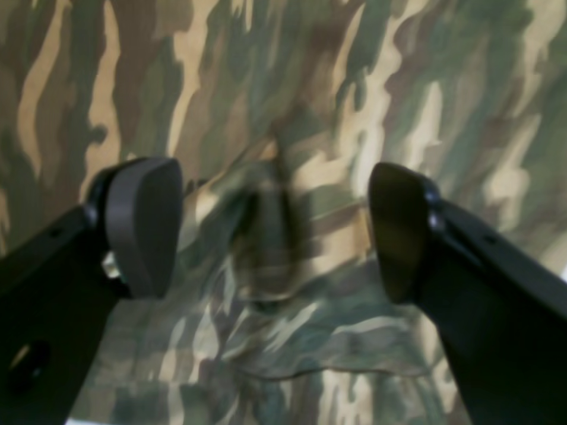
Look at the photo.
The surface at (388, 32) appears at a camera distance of 7 inches.
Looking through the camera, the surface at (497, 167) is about 7 inches away.
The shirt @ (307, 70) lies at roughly 7 inches from the camera.
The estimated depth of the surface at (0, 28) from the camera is 6 inches.
